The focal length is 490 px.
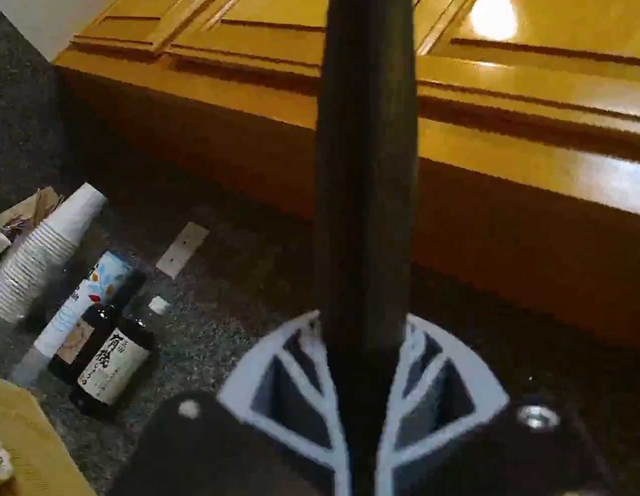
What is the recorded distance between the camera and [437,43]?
1.619 ft

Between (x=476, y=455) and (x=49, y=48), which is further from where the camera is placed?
(x=49, y=48)

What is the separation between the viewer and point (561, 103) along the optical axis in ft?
1.25

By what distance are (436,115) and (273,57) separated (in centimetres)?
25.7

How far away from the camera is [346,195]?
0.295 ft

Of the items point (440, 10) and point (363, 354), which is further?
point (440, 10)

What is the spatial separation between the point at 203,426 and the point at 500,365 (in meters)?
0.58

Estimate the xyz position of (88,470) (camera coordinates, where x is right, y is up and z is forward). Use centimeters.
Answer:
(-27.8, -27.0, 58.8)

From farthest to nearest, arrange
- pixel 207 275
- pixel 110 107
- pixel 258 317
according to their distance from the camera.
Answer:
pixel 110 107, pixel 207 275, pixel 258 317

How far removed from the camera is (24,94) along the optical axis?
41.03 inches

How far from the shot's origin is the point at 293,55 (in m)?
0.59

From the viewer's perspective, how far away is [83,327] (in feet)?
2.75

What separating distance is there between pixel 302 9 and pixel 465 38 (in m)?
0.27

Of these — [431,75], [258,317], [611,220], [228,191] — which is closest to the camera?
[611,220]

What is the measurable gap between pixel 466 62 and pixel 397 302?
42.6 cm

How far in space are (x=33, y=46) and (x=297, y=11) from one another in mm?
719

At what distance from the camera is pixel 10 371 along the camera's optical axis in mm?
688

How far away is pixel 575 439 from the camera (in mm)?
71

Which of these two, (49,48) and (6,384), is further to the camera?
(49,48)

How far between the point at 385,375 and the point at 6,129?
1.22 metres

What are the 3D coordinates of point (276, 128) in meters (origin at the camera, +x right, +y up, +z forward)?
(-0.056, 0.144, 0.592)

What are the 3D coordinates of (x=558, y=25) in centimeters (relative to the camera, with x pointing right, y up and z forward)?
(23.1, 21.3, 42.5)

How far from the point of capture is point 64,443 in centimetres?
60.4
